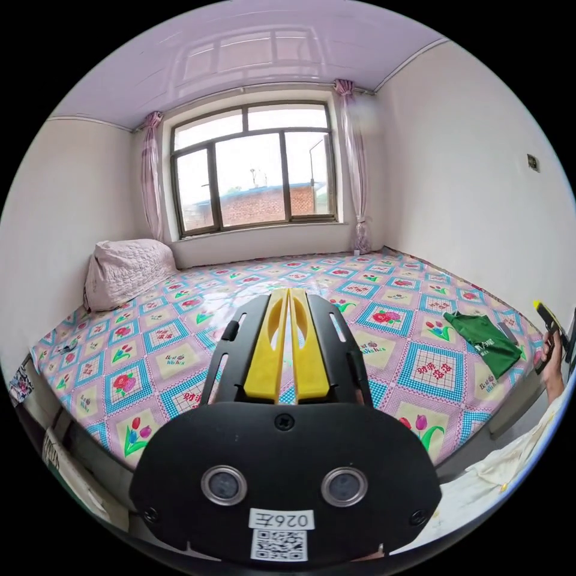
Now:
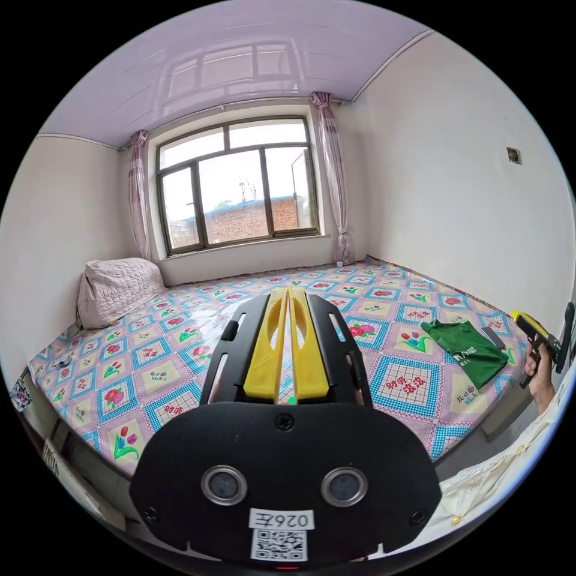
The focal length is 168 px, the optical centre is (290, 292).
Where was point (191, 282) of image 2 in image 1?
[203, 265]
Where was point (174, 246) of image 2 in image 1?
[187, 229]
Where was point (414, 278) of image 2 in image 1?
[432, 271]
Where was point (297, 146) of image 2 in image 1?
[317, 131]
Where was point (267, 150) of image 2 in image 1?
[287, 134]
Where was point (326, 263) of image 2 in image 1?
[343, 250]
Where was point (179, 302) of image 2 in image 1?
[193, 284]
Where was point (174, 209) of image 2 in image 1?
[188, 192]
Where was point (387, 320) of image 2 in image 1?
[411, 309]
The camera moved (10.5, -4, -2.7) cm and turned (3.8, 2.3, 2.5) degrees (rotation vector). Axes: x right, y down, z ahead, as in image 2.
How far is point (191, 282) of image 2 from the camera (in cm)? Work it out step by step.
Match in image 1: (203, 265)
Lens distortion: too large to triangulate
Depth by eye ≈ 204.9 cm
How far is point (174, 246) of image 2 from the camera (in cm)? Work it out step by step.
Match in image 1: (187, 229)
Lens distortion: too large to triangulate
Depth by eye ≈ 206.7 cm
